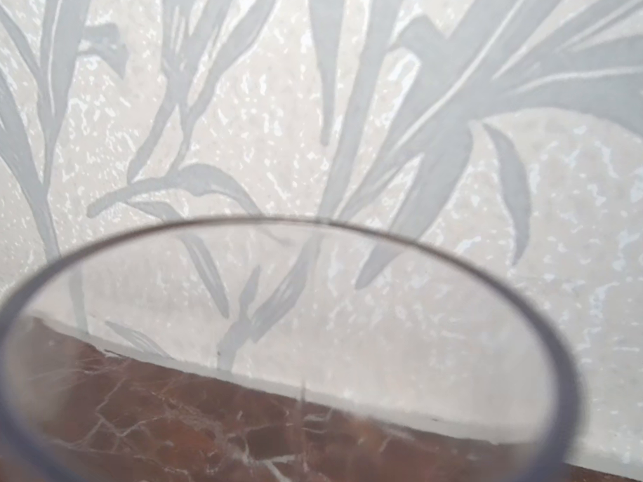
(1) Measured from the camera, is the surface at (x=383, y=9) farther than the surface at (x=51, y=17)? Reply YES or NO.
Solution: NO.
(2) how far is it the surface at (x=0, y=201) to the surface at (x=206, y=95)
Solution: About 10.9 inches.
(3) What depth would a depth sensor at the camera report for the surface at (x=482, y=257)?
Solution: About 15.1 inches.
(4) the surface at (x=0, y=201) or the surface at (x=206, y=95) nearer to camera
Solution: The surface at (x=206, y=95).
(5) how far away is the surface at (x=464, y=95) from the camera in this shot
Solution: About 14.0 inches.
